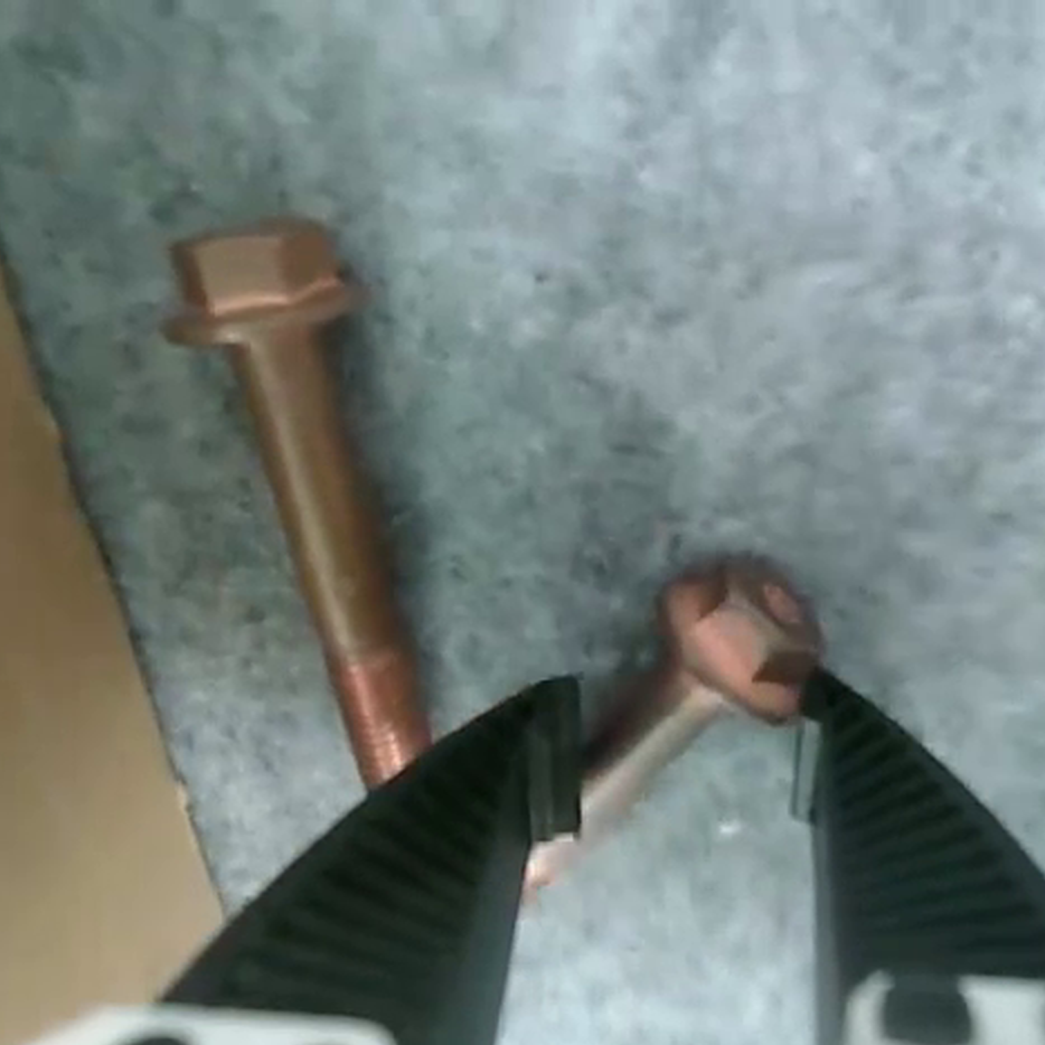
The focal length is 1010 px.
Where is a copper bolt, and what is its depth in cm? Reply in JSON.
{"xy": [265, 285], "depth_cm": 9.6}
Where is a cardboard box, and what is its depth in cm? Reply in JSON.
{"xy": [70, 893], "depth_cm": 11.4}
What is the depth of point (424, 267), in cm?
11.0
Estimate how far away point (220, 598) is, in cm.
12.6
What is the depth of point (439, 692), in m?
0.13
